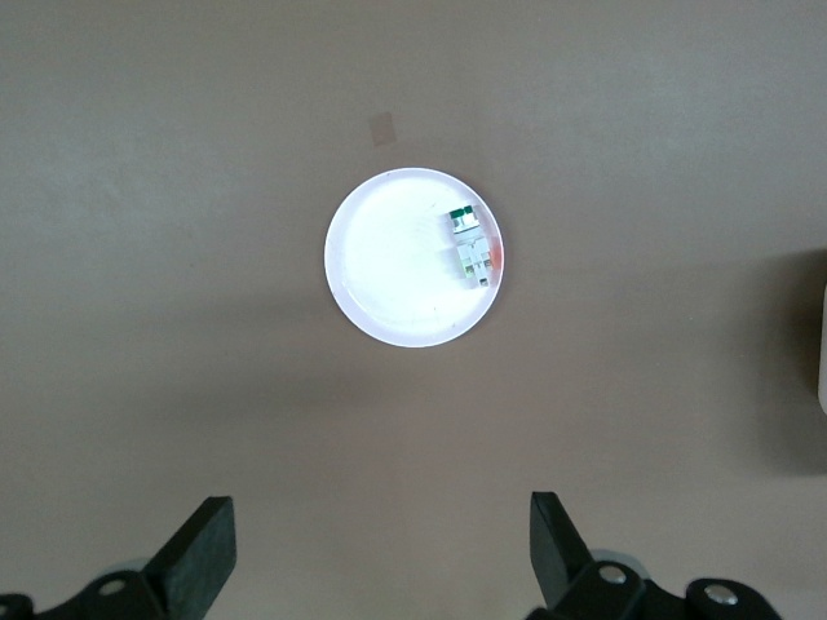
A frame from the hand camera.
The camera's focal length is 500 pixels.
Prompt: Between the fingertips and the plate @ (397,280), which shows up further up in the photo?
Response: The plate @ (397,280) is further up in the photo.

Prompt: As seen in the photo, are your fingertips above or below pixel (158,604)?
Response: In the photo, the fingertips are above pixel (158,604).

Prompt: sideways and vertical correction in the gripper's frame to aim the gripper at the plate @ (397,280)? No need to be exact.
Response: It's 1 cm to the left and 7 cm up.

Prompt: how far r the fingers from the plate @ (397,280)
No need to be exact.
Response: Looks like 38 cm.

